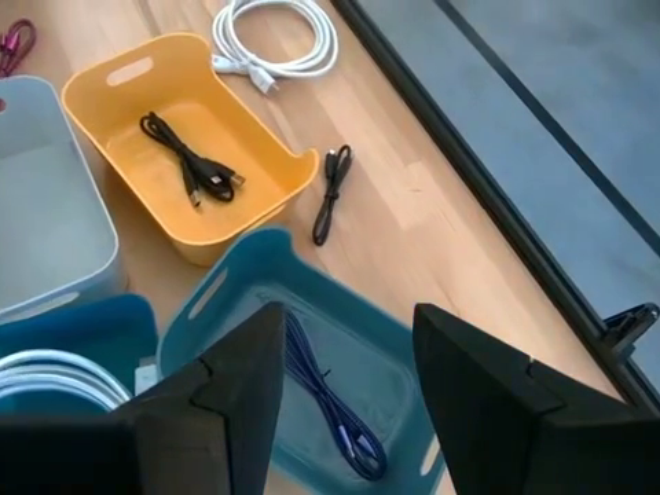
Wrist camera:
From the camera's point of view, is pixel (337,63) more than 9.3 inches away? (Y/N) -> Y
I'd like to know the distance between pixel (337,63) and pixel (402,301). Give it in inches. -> 12.0
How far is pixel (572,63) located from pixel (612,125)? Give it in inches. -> 13.7
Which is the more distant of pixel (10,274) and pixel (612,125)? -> pixel (612,125)
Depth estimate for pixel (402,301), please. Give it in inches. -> 16.8
